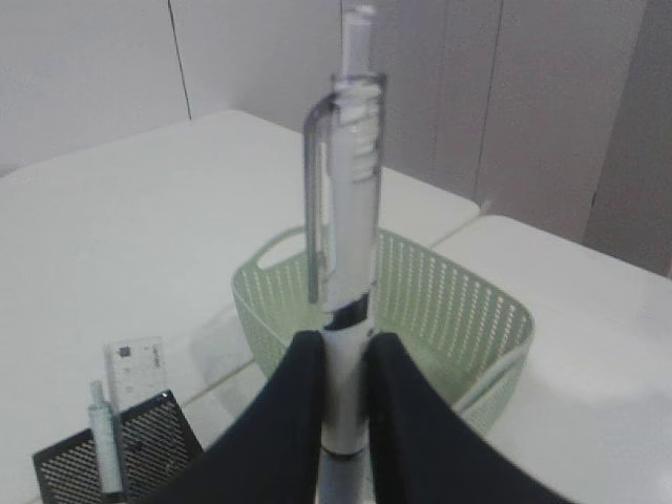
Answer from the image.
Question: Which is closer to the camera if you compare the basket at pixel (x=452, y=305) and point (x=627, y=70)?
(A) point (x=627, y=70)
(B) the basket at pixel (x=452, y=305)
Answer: (B) the basket at pixel (x=452, y=305)

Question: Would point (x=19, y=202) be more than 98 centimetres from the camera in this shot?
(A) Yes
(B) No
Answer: (B) No

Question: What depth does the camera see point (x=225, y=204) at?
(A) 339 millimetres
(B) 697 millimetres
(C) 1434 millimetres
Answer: (B) 697 millimetres

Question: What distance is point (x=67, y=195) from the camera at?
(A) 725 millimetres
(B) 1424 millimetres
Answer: (A) 725 millimetres

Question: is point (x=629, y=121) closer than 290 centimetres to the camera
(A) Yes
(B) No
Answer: (A) Yes

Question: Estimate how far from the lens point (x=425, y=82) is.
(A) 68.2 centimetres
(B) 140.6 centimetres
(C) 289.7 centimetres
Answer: (B) 140.6 centimetres

